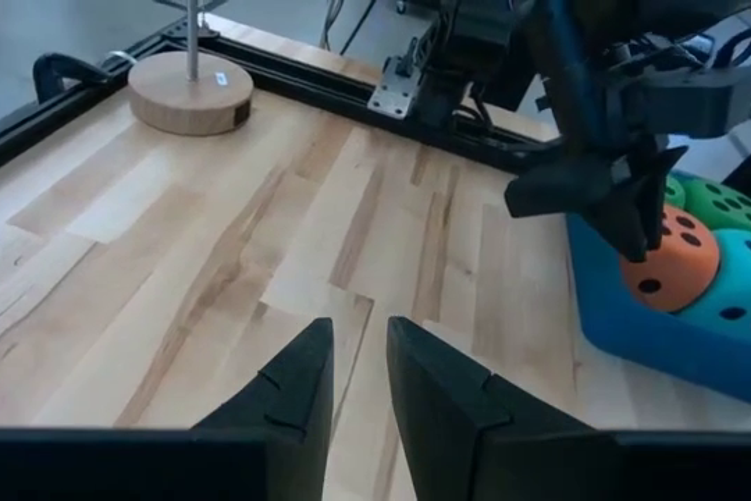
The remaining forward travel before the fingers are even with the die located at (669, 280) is 10.4 inches.
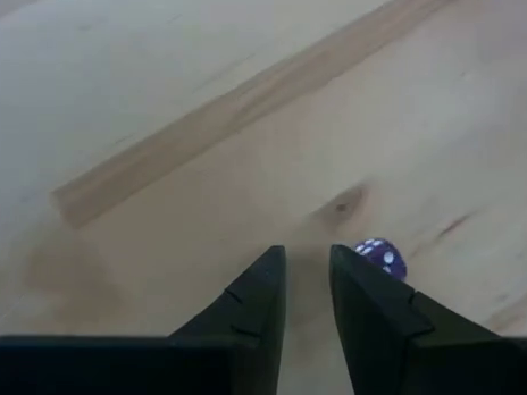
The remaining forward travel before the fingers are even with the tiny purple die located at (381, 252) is 0.2 inches.
